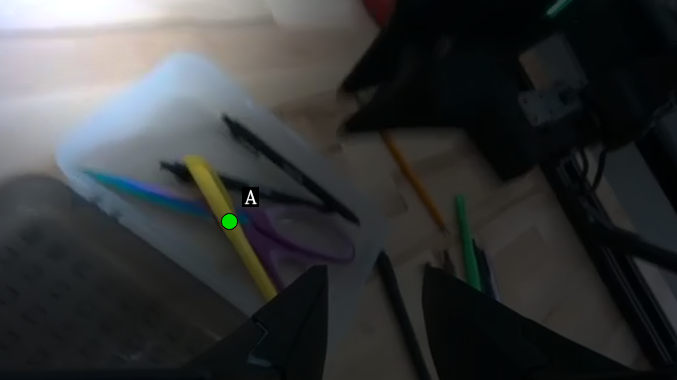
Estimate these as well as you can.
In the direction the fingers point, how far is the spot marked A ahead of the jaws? About 18.7 centimeters along the axis.
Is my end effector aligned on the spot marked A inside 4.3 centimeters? nope
